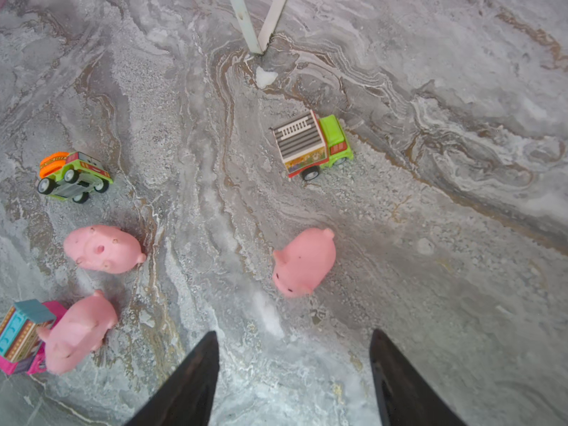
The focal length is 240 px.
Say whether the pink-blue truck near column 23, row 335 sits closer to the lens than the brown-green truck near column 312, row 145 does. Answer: no
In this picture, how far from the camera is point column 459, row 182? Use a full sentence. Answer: The z-distance from the camera to point column 459, row 182 is 0.159 meters.
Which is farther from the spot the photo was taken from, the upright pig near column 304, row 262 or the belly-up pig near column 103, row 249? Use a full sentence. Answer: Looking at the upright pig near column 304, row 262 and the belly-up pig near column 103, row 249, the one further back is the belly-up pig.
